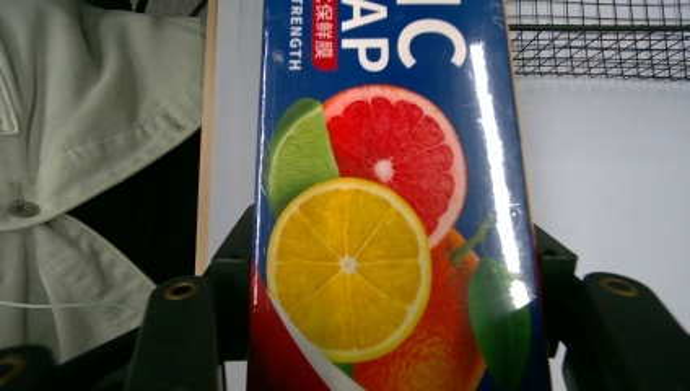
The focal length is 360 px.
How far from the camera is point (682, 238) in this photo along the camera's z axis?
267 mm

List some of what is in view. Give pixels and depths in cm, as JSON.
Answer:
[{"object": "pale sleeve", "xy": [82, 123], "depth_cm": 28.8}, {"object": "box", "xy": [383, 204], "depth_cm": 7.4}]

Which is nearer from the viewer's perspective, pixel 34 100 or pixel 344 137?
pixel 344 137

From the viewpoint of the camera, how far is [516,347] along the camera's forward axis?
0.221 ft

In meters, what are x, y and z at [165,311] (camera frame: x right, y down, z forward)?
(-0.032, 0.021, 0.062)

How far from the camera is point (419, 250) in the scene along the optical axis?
0.07 metres

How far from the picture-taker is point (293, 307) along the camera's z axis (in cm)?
7.1

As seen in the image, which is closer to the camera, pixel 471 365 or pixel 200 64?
pixel 471 365

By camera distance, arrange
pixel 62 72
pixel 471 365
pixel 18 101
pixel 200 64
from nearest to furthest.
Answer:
pixel 471 365 → pixel 18 101 → pixel 62 72 → pixel 200 64

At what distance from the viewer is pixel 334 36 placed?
0.08 metres

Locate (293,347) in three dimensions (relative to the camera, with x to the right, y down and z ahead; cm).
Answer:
(-1.0, 3.0, 6.9)

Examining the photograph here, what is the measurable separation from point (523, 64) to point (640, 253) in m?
0.17

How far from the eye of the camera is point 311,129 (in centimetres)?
7.8

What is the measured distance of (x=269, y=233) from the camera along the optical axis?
0.242ft

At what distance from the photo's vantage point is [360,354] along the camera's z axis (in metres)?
0.07

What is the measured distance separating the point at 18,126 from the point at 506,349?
13.83 inches

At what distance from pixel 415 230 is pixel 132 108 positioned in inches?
13.28

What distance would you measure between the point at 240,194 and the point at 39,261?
156 millimetres
